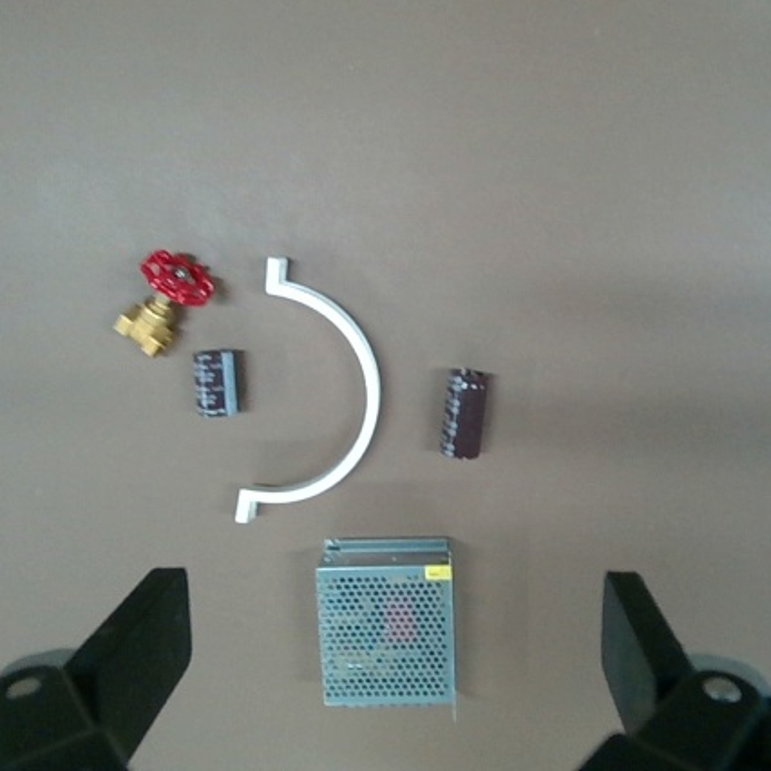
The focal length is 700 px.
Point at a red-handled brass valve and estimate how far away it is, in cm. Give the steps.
Pixel: (183, 283)
Opposite edges: (132, 338), (192, 258)
Size in the image = √((192 − 132)² + (338 − 258)²) = 100 px
Real size ≈ 7.2 cm
Distance from the camera = focal length × real size / size in the image = 700 × 7.2 / 100 = 50.4 cm
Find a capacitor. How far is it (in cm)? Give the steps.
Pixel: (464, 413)
Opposite edges: (458, 459), (470, 369)
Size in the image = √((470 − 458)² + (459 − 369)²) = 91 px
Real size ≈ 6.5 cm
Distance from the camera = focal length × real size / size in the image = 700 × 6.5 / 91 = 50.0 cm
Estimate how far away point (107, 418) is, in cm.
53.5
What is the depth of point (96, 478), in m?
0.541
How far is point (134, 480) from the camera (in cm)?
54.1
